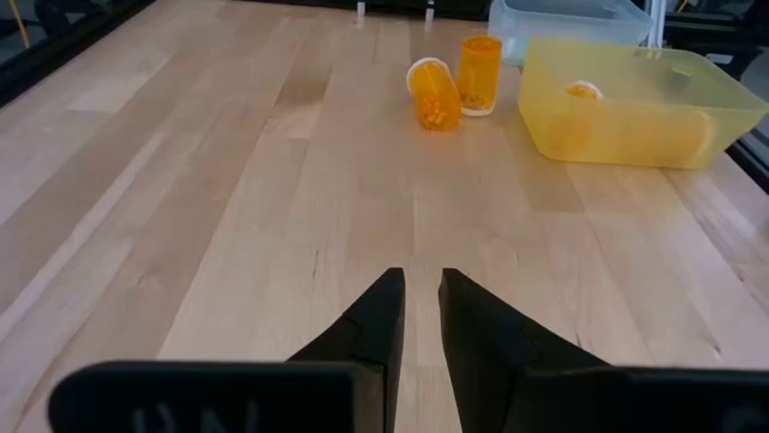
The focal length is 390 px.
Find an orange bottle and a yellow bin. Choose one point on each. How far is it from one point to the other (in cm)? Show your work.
Orange bottle: at (482, 47), depth ~ 37.8 cm
Yellow bin: at (671, 112), depth ~ 32.1 cm
Difference across the image ~ 16.4 cm
Depth difference = 37.8 - 32.1 = 5.7 cm
Total distance = sqrt(difference across the image**2 + depth difference**2) = sqrt(16.4**2 + 5.7**2) = 17.4 cm
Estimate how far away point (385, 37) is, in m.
0.55
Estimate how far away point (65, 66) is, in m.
0.42
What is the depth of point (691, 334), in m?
0.24
